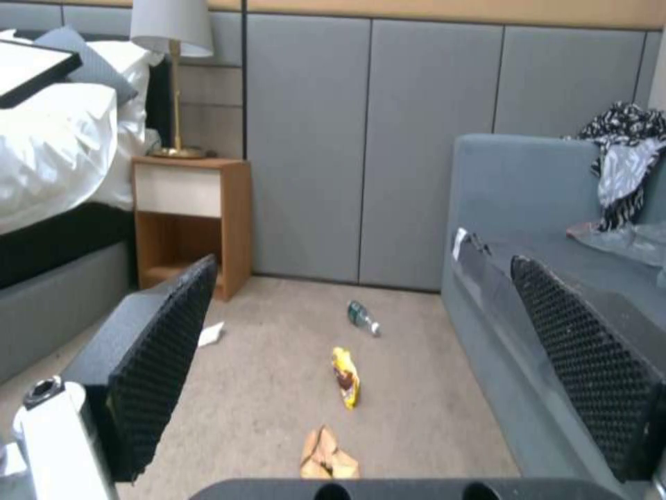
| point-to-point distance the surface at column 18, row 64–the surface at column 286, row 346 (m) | 1.022 |
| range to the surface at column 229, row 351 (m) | 1.033 |
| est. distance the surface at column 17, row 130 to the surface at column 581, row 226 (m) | 1.819 |
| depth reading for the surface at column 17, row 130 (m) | 0.825 |
